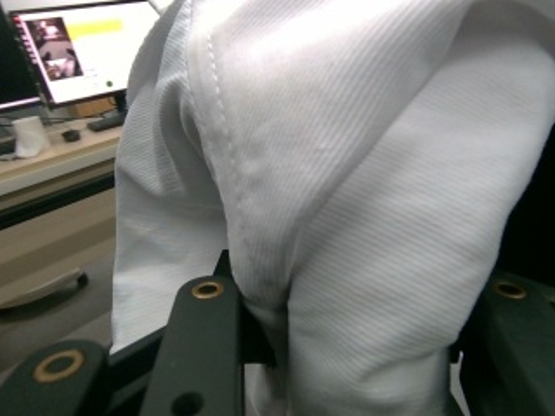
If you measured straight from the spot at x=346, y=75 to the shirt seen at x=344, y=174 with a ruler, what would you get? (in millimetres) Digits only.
16
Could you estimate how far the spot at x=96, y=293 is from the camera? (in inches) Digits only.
66.3
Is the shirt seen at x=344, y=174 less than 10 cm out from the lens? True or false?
True.
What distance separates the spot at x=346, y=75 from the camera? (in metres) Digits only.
0.061
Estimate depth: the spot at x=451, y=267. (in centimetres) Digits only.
6.2
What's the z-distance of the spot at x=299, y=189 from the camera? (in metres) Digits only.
0.064
